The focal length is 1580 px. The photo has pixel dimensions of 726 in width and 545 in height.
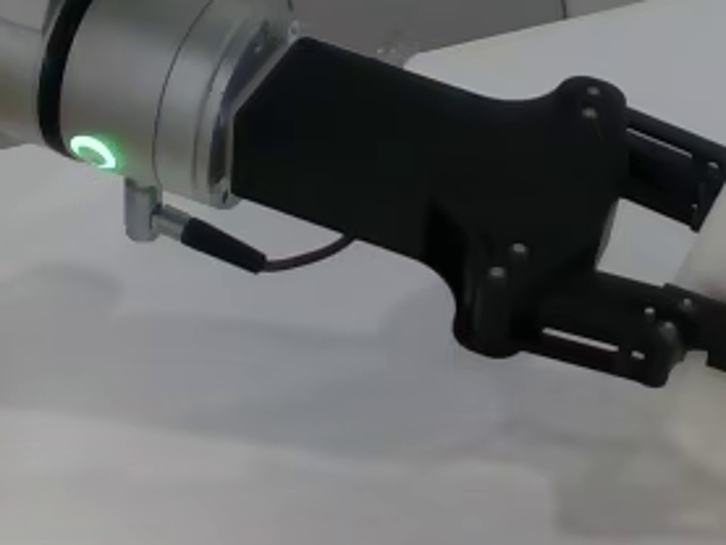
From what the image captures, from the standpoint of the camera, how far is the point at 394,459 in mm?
472

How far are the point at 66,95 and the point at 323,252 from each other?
208 mm

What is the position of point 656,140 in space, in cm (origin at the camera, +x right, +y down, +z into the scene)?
(7.5, -3.4, 39.9)

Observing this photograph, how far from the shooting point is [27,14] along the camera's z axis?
38.0cm

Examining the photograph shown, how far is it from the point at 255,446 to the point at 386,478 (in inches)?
1.86

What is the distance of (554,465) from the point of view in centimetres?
45.7

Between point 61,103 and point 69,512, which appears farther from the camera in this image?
point 69,512

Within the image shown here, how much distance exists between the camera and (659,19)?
2.387 feet

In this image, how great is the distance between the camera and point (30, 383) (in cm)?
54.2

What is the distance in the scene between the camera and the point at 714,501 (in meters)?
0.433

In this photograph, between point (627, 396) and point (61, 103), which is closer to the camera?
point (61, 103)

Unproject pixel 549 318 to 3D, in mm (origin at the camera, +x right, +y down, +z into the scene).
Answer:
(45, 11, 384)

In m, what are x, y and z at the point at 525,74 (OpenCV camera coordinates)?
(0.072, -0.088, 0.697)

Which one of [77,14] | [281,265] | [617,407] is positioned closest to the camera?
[77,14]

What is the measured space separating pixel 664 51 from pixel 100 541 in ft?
1.176

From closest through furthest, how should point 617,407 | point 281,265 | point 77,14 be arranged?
point 77,14
point 617,407
point 281,265

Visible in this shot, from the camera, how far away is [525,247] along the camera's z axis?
0.377 m

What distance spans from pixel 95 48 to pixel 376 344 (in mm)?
180

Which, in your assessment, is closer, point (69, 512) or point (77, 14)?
point (77, 14)

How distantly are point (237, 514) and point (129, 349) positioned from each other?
4.21 inches

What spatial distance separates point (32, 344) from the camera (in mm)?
564

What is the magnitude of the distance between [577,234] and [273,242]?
240 millimetres

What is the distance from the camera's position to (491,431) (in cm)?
47.6
